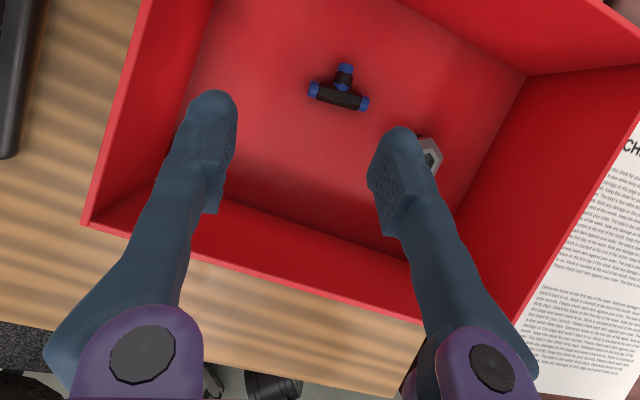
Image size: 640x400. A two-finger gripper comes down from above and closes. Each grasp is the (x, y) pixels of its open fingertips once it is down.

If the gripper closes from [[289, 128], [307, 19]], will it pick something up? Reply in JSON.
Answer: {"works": false, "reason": "slips"}

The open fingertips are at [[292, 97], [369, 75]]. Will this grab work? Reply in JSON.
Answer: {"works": true}

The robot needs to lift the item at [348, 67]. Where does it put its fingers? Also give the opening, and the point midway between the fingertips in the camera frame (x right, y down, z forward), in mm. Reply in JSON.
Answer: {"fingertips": [[331, 119], [349, 49]], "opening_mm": 54, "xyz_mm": [16, -90, 256]}

